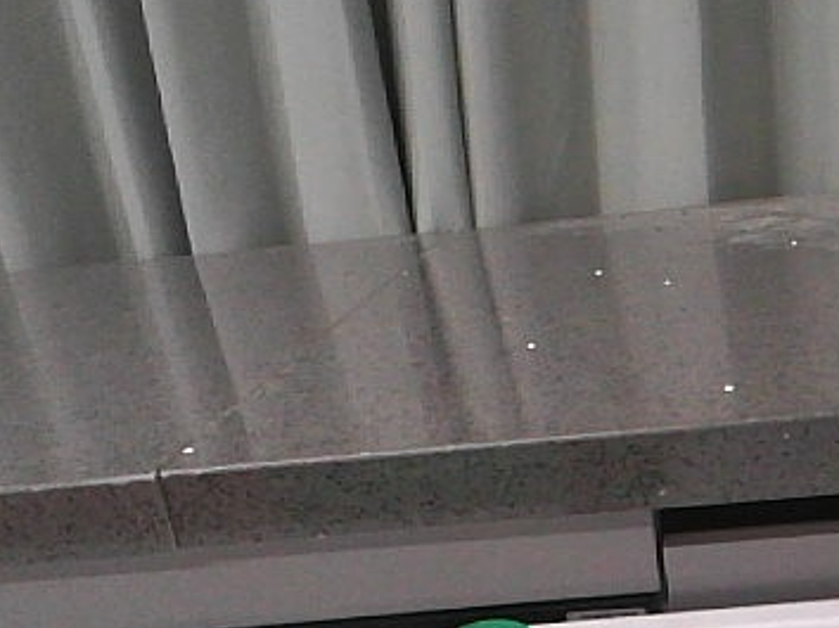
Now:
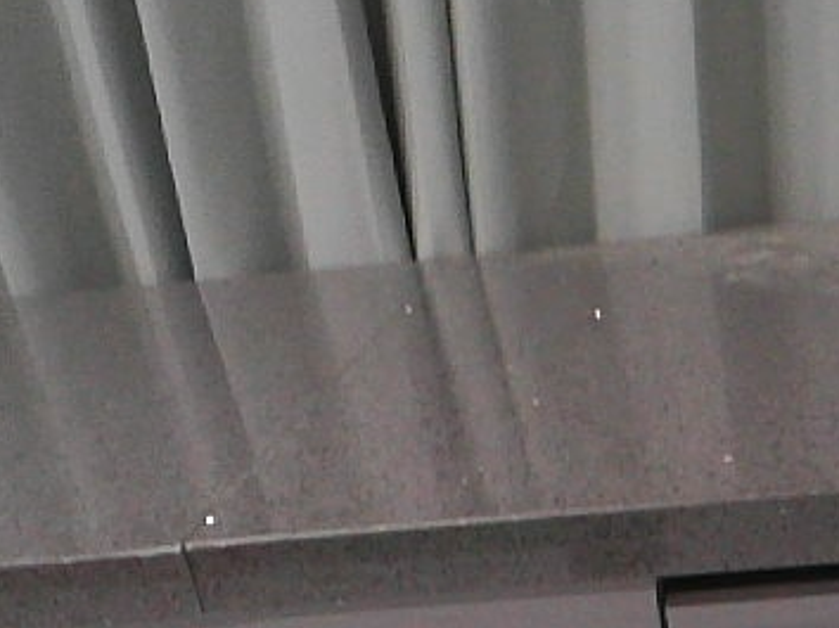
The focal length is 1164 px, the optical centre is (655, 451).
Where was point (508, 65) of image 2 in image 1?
[509, 34]
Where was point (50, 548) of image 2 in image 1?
[20, 480]
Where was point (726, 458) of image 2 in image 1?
[727, 388]
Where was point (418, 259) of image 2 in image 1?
[417, 232]
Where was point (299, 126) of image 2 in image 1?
[298, 98]
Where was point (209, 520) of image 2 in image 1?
[187, 450]
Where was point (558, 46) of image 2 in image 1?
[560, 16]
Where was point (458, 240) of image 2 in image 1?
[459, 215]
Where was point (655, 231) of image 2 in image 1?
[659, 205]
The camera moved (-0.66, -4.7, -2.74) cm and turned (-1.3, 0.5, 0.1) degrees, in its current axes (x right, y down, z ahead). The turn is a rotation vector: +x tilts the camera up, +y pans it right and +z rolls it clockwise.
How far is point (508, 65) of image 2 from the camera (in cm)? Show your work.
Same point in image 1: (509, 34)
Lens distortion: small
Corrected for the turn = (509, 34) rotated by (1.3, -0.5, -0.1) degrees = (497, 4)
Shift in y = 4 - 65 = -61 px
Pixels from centre = 4 - 451 = -447 px
Depth = (focal length × move down - pixels from centre × move ahead) / shift = (1164 × (-4.7) - (-447) × (-2.74)) / (-61) = (-5470.8 - 1224.78) / (-61) = -6695.58 / (-61) = 109.8 cm
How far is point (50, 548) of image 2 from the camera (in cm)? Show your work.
Same point in image 1: (20, 480)
Lens distortion: small
Corrected for the turn = (20, 480) rotated by (1.3, -0.5, -0.1) degrees = (7, 455)
Shift in y = 455 - 548 = -93 px
Pixels from centre = 455 - 451 = 4 px
Depth = (focal length × move down - pixels from centre × move ahead) / shift = (1164 × (-4.7) - 4 × (-2.74)) / (-93) = (-5470.8 - (-10.96)) / (-93) = -5459.84 / (-93) = 58.7 cm
